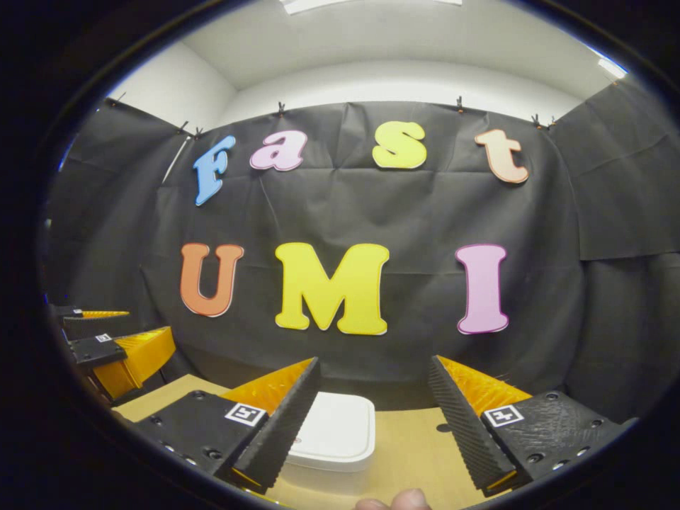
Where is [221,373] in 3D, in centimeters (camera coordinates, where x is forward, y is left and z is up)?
(64.8, 47.3, -48.5)

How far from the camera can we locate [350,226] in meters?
0.688

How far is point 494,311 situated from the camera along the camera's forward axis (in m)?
0.517

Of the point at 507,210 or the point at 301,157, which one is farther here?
the point at 301,157

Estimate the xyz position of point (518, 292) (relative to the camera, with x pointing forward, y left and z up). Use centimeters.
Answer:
(51.8, -53.4, -12.9)

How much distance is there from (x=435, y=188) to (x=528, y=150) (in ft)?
1.642

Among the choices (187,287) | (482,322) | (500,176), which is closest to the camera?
(482,322)

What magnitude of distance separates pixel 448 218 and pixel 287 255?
0.514m

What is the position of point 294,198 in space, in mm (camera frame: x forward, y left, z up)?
(736, 160, 215)

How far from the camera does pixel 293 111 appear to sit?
846mm

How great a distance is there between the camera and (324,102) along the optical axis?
2.766ft

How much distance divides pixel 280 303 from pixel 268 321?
0.079 metres

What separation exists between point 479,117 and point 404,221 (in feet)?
2.277

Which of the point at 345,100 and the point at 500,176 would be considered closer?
the point at 500,176

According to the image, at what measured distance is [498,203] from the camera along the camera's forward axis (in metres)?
0.582

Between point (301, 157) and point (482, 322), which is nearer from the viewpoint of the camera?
point (482, 322)

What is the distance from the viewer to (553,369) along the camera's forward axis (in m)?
0.414

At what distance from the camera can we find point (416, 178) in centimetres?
68.0

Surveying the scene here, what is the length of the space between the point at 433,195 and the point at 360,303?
1.466 feet

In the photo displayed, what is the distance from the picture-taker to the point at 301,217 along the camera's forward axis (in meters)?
0.716

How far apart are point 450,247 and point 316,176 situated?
520 millimetres

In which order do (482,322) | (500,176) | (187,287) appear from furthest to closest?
(187,287)
(500,176)
(482,322)

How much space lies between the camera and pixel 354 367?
0.592m
